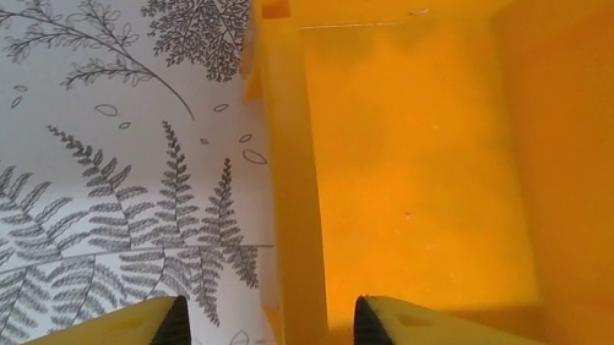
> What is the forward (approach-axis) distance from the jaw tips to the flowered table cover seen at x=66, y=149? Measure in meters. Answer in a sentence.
In the pointing direction, the distance still to close between the jaws and the flowered table cover seen at x=66, y=149 is 0.092 m.
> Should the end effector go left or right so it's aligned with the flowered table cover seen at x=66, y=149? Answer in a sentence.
With respect to the fingers, the flowered table cover seen at x=66, y=149 is located on the left.
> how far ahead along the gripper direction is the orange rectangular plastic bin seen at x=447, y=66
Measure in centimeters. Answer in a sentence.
In the gripper's forward direction, the gap from the tips to the orange rectangular plastic bin seen at x=447, y=66 measures 12.2 cm.
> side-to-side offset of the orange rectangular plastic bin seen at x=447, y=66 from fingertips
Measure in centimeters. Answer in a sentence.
The lateral shift required before the jaws line up with the orange rectangular plastic bin seen at x=447, y=66 is 7.4 cm to the right.
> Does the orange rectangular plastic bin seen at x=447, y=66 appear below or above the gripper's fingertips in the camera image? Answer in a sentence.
In the camera image, the orange rectangular plastic bin seen at x=447, y=66 is above the gripper's fingertips.
